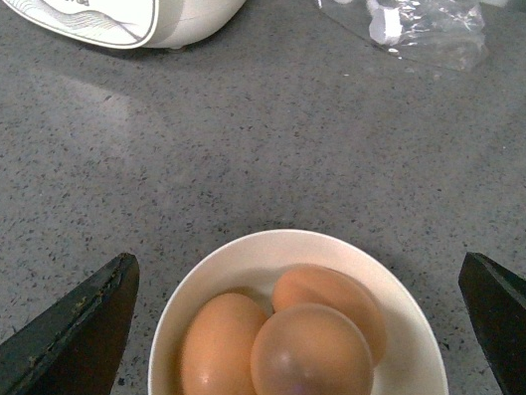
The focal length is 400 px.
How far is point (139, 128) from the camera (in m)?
0.285
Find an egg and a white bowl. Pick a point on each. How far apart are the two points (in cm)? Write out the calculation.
Egg: at (316, 285), depth ≈ 17.9 cm
White bowl: at (410, 380), depth ≈ 16.8 cm
Offset across the image ≈ 5.4 cm
Depth offset = 17.9 − 16.8 = 1.1 cm
Straight-line distance = √(offset across the image² + depth offset²) = √(5.4² + 1.1²) = 5.5 cm
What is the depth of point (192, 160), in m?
0.271
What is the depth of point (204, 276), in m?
0.176
